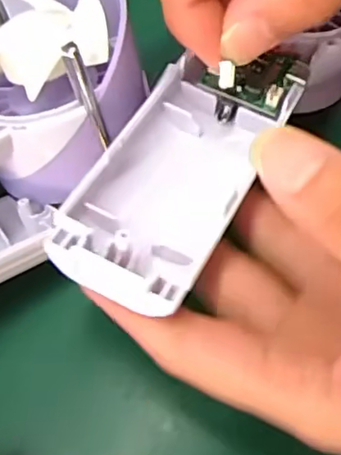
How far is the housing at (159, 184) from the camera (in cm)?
17.0
